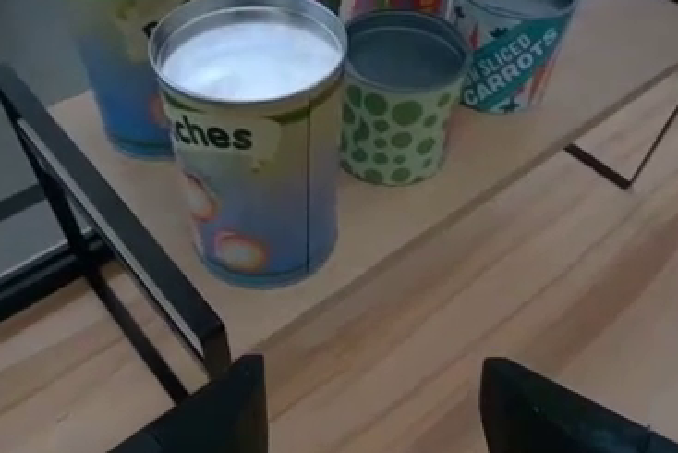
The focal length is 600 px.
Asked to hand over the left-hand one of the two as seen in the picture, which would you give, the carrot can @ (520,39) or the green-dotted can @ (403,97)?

the green-dotted can

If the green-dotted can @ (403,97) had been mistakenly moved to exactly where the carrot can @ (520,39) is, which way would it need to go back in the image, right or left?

left

